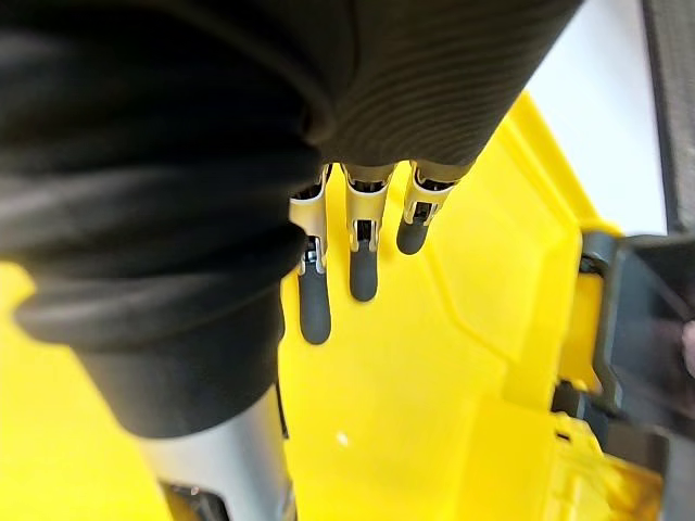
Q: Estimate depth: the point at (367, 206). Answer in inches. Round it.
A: 6 in
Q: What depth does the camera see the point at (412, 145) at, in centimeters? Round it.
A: 8 cm
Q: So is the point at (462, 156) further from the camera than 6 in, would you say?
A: no
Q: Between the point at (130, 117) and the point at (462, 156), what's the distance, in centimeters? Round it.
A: 8 cm
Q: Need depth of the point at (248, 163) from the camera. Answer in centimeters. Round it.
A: 5 cm
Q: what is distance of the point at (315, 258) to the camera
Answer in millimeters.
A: 156 mm
